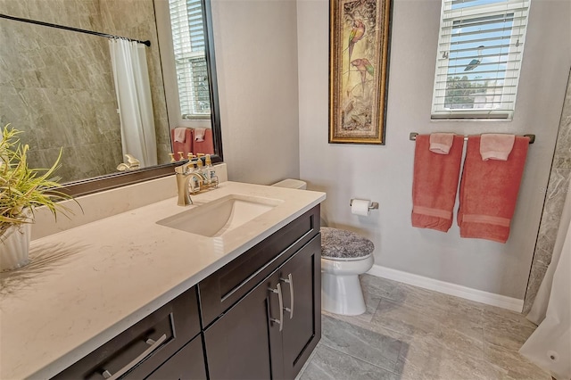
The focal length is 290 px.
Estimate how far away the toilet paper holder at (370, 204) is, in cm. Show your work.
Edge pixels: (350, 201), (378, 207)
Real size ≈ 21.3 cm
Size in the image = √((378 - 350)² + (207 - 201)²) = 29 px
Distance = focal length × real size / size in the image = 290 × 21.3 / 29 = 213.0 cm
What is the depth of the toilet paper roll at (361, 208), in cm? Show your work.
Edge pixels: (350, 207), (369, 207)
Real size ≈ 14.1 cm
Size in the image = 369 - 350 = 19 px
Distance = focal length × real size / size in the image = 290 × 14.1 / 19 = 215.2 cm
